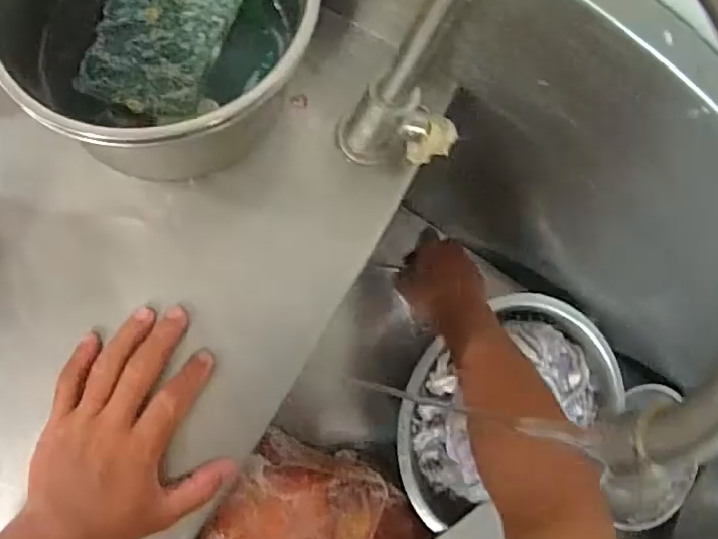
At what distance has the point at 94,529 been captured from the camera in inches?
12.31

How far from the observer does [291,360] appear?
390mm

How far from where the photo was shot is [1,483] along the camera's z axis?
0.341m

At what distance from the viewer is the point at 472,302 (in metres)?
0.536

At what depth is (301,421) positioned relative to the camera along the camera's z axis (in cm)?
68.8

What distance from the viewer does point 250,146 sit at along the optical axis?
39.9 centimetres

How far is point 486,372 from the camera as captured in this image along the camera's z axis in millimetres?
468

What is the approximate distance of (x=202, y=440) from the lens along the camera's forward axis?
14.54 inches

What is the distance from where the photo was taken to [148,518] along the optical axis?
0.335 meters
